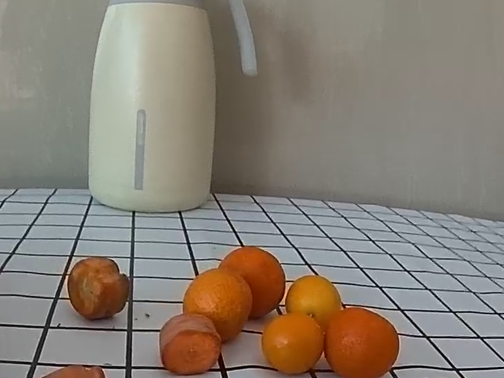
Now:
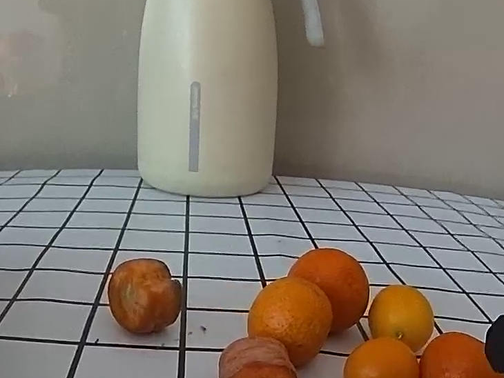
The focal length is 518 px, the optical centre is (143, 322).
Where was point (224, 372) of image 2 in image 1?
[162, 342]
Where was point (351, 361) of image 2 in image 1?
[267, 332]
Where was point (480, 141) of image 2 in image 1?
[405, 158]
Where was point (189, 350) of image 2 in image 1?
[135, 331]
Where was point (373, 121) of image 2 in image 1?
[304, 142]
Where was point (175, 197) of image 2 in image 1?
[122, 212]
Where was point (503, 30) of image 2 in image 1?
[429, 54]
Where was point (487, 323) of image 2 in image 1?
[396, 309]
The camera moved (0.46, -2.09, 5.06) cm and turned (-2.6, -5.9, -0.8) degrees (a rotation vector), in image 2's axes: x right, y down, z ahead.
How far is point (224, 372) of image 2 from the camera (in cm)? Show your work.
Match in image 1: (162, 342)
Lens distortion: small
Without the rotation = (162, 342) rotated by (2.6, 5.9, 0.8) degrees = (216, 319)
Shift in y = 319 − 372 = -53 px
Pixels from centre = 319 − 322 = -3 px
Depth = (focal length × move down − pixels from centre × move ahead) / shift = (518 × (-2.09) − (-3) × 5.06) / (-53) = (-1082.62 − (-15.18)) / (-53) = -1067.44 / (-53) = 20.1 cm
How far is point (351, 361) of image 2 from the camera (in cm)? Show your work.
Match in image 1: (267, 332)
Lens distortion: too large to triangulate
Depth ≈ 19.3 cm
